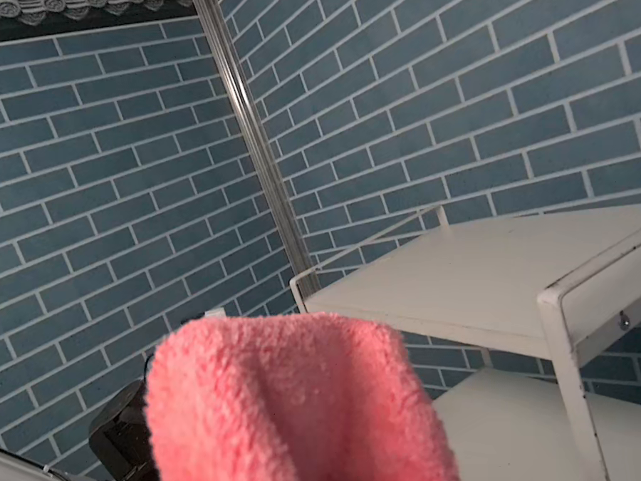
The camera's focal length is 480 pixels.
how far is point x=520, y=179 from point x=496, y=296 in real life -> 427 mm
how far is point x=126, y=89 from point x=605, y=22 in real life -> 726 mm
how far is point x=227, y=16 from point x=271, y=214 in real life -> 396 mm
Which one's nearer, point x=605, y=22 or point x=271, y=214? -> Point x=605, y=22
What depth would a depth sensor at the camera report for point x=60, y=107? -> 778 mm
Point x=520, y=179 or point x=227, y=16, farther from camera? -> Point x=227, y=16
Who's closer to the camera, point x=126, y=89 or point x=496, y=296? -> Point x=496, y=296
